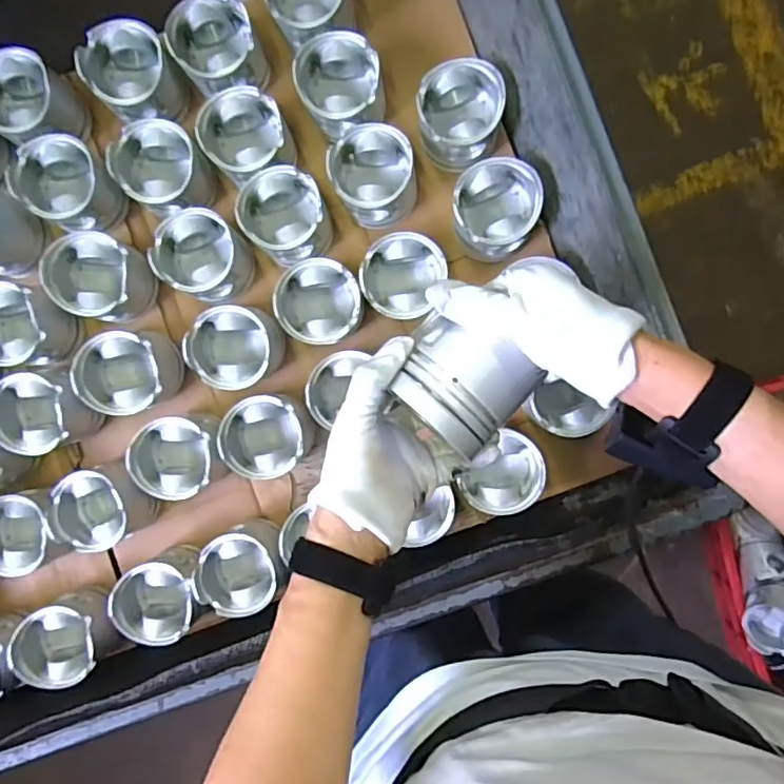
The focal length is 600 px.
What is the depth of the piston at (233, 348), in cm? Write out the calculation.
Opposite edges: (181, 347), (285, 347)
Real size: about 12.1 cm
Size in pixels = 285 - 181 = 104 px
Depth = focal length * real size / size in pixels = 600 * 12.1 / 104 = 69.8 cm
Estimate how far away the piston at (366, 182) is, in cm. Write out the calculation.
Opposite edges: (371, 122), (371, 229)
Real size: about 12.5 cm
Size in pixels = 229 - 122 = 107 px
Depth = focal length * real size / size in pixels = 600 * 12.5 / 107 = 70.1 cm
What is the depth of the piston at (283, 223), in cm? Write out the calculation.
Opposite edges: (261, 170), (299, 262)
Real size: about 11.5 cm
Size in pixels = sqrt((299 - 261)^2 + (262 - 170)^2) = 100 px
Depth = focal length * real size / size in pixels = 600 * 11.5 / 100 = 69.0 cm
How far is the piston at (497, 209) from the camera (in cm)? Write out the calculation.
Opposite edges: (497, 156), (497, 261)
Real size: about 11.9 cm
Size in pixels = 261 - 156 = 105 px
Depth = focal length * real size / size in pixels = 600 * 11.9 / 105 = 68.0 cm
